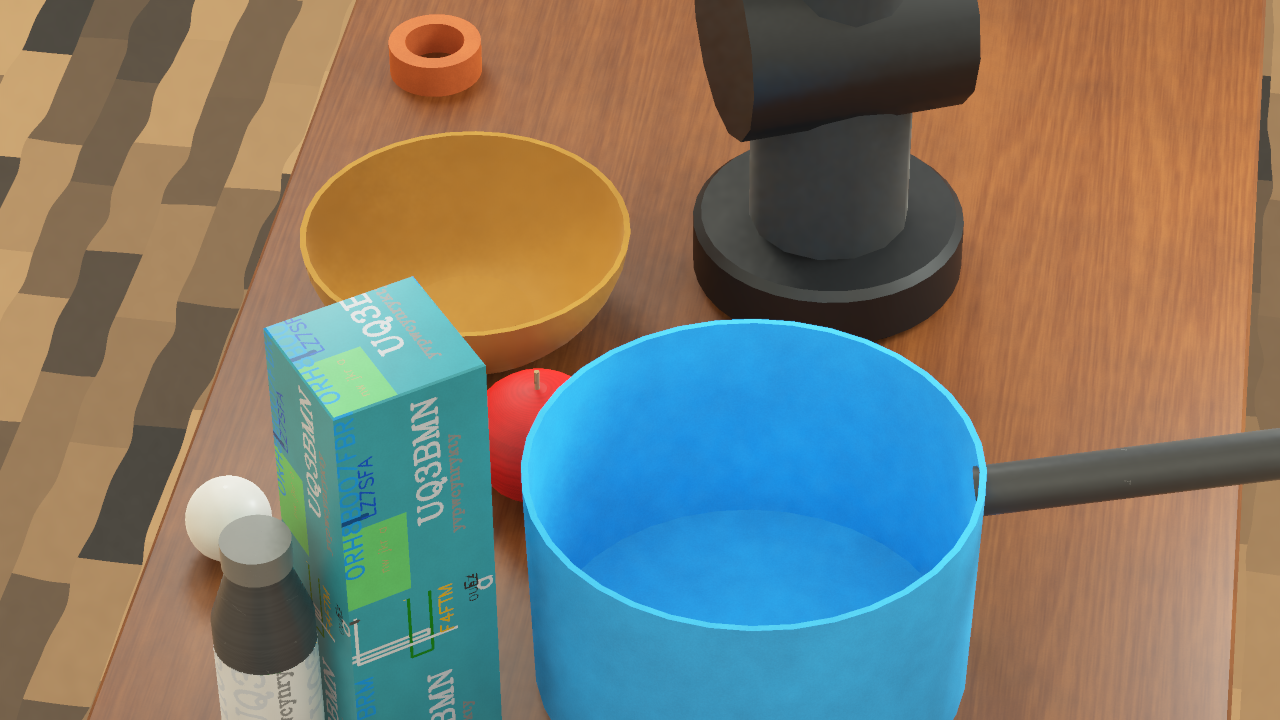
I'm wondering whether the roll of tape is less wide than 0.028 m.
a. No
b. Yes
a. No
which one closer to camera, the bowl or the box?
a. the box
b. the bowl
a. the box
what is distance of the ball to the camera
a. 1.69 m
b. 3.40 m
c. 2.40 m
a. 1.69 m
